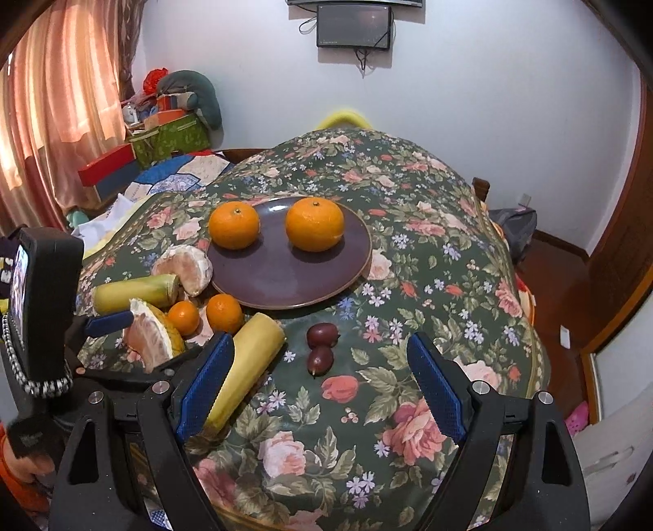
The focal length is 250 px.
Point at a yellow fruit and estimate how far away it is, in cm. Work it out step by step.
Position in the image: (314, 221)
Edges: (285, 224), (344, 224)
Apparent size = 344 − 285 = 59 px
Real size ≈ 6.3 cm
Distance = focal length × real size ÷ apparent size = 250 × 6.3 ÷ 59 = 26.7 cm
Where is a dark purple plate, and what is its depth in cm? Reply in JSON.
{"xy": [268, 275], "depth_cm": 26.9}
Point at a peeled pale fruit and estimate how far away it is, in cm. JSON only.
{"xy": [187, 262], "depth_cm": 24.2}
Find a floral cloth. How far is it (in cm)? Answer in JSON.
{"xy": [327, 452], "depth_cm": 14.3}
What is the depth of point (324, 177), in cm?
49.1
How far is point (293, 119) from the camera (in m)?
1.362
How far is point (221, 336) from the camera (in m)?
0.102
